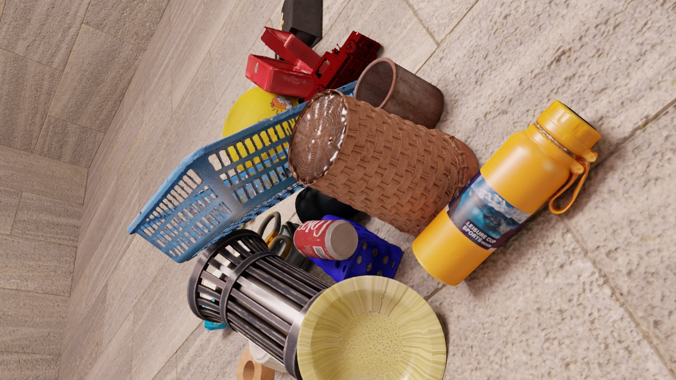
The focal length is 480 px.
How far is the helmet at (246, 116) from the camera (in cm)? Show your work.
Edge pixels: (265, 91), (239, 171)
Physical span ≈ 18.6 cm
Span in the image = √((265 - 239)² + (171 - 91)²) = 84 px
Depth = focal length · physical span / span in the image = 480 · 18.6 / 84 = 106.3 cm
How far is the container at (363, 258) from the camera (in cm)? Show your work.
Edge pixels: (309, 259), (402, 251)
Physical span ≈ 14.0 cm
Span in the image = √((402 - 309)² + (259 - 251)²) = 93 px
Depth = focal length · physical span / span in the image = 480 · 14.0 / 93 = 72.3 cm
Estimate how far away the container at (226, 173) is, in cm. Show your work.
Edge pixels: (128, 231), (294, 125)
Physical span ≈ 29.8 cm
Span in the image = √((294 - 128)² + (231 - 125)²) = 197 px
Depth = focal length · physical span / span in the image = 480 · 29.8 / 197 = 72.6 cm
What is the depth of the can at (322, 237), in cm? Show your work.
Edge pixels: (293, 239), (358, 239)
Physical span ≈ 9.0 cm
Span in the image = 358 - 293 = 65 px
Depth = focal length · physical span / span in the image = 480 · 9.0 / 65 = 66.5 cm
